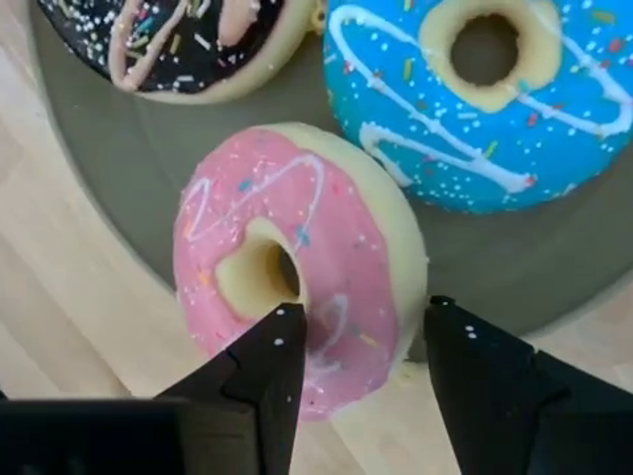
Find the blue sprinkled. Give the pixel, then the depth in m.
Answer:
[500, 91], 0.104 m

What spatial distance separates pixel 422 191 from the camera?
11.4 centimetres

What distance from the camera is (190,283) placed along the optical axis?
4.91 inches

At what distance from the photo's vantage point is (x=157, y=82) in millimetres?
122

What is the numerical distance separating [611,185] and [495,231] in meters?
0.033

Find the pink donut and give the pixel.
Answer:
[294, 264]

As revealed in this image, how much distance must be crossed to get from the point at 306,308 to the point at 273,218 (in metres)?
0.023

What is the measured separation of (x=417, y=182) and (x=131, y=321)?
16.1 centimetres

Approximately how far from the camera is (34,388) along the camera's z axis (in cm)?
25.0

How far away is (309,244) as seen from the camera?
0.101 meters

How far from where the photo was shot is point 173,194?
159 millimetres

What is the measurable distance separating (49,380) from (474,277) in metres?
0.240

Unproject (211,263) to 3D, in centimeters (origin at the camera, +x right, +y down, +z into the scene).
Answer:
(-2.9, 0.7, 11.9)

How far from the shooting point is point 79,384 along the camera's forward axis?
0.238 metres

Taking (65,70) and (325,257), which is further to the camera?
(65,70)

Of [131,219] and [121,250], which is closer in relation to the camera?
[131,219]

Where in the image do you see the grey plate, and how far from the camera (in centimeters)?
(559, 251), 12.5 centimeters

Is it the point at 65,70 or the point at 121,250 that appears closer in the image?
the point at 65,70

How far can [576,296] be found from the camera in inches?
4.86

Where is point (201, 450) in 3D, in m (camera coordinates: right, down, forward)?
(-0.011, 0.020, 0.040)
